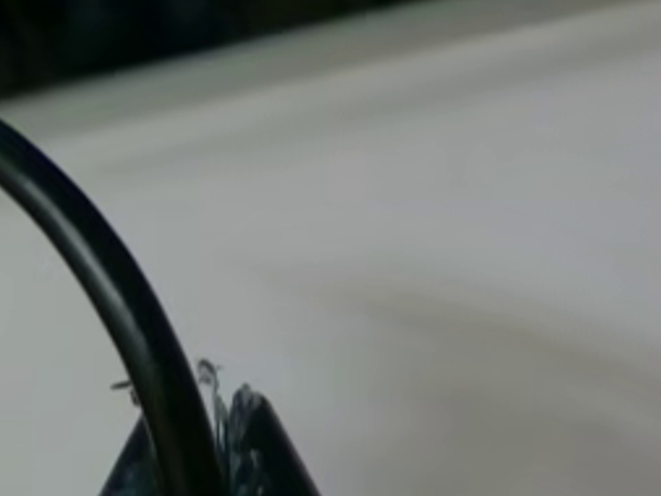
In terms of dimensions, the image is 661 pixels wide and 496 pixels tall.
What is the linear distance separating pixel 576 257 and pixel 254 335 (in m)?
0.164

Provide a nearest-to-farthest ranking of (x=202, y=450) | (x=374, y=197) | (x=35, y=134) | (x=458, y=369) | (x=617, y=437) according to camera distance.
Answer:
(x=202, y=450), (x=35, y=134), (x=374, y=197), (x=458, y=369), (x=617, y=437)

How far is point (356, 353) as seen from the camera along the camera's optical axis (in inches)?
17.80

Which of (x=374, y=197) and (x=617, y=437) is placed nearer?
(x=374, y=197)

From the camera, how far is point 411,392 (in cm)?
47.3

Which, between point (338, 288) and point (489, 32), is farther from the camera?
point (338, 288)

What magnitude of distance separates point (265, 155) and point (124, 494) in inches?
12.27

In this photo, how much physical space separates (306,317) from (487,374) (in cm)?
10.7

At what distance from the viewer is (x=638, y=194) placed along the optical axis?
0.433m

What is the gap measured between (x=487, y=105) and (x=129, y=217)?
170 millimetres

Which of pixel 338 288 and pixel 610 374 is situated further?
pixel 610 374

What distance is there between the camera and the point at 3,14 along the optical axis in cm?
48.2

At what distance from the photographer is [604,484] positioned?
0.539 m

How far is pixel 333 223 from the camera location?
0.408m

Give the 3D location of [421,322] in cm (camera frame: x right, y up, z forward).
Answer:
(4.4, -3.7, 44.9)

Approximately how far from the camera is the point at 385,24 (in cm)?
39.6

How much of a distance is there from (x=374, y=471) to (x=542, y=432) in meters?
0.095

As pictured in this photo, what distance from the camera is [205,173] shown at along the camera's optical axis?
0.381m

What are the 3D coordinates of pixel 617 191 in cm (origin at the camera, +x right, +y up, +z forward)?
(13.4, 2.8, 43.0)

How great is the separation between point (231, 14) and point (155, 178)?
15.5 centimetres

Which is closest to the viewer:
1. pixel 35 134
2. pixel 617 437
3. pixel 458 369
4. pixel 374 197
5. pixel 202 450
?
pixel 202 450

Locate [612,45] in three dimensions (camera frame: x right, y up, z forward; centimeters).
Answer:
(12.2, 9.0, 38.9)

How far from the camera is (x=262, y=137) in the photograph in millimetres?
378
